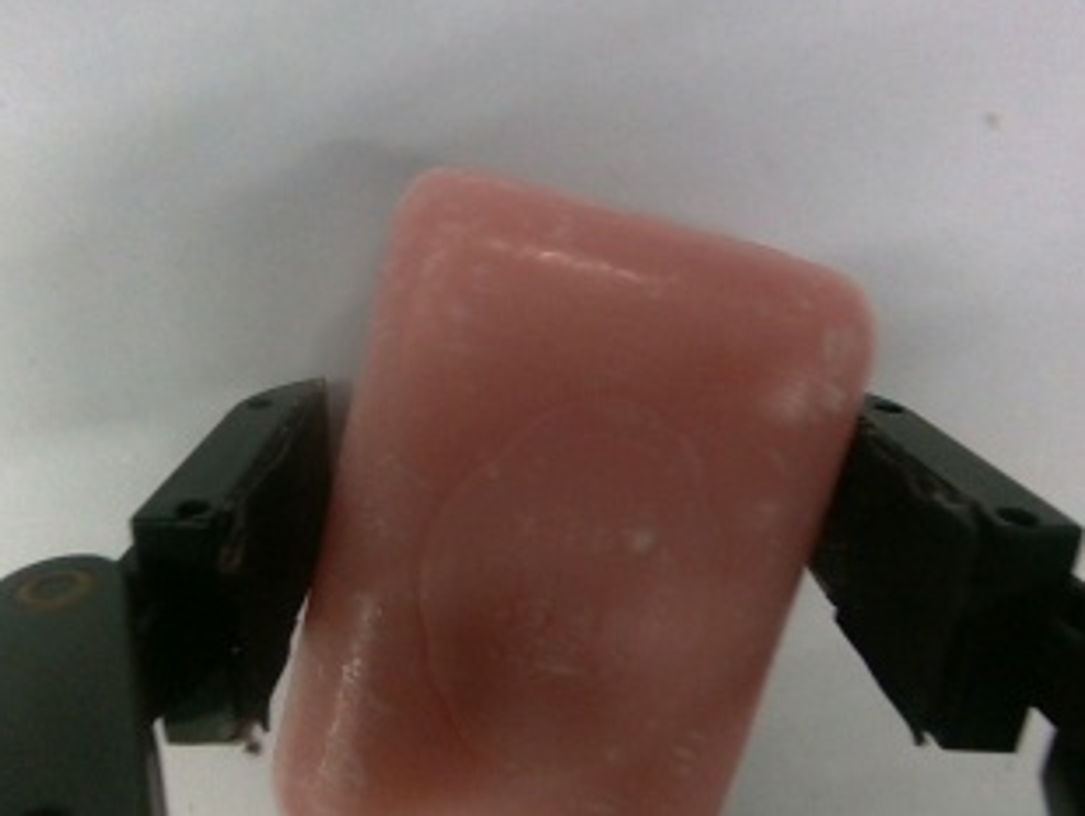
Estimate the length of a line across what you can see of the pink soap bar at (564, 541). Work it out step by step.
Real size ≈ 4.6 cm
Edges: (336, 486), (789, 595)
Size in pixels = sqrt((789 - 336)^2 + (595 - 486)^2) = 466 px
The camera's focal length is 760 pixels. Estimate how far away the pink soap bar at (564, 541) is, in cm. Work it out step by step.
Depth = focal length * real size / size in pixels = 760 * 4.6 / 466 = 7.5 cm
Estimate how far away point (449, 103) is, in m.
0.097
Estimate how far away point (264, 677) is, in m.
0.070
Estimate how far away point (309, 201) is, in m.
0.098
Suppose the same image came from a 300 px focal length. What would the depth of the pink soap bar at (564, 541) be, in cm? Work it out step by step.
Depth = focal length * real size / size in pixels = 300 * 4.6 / 466 = 3.0 cm
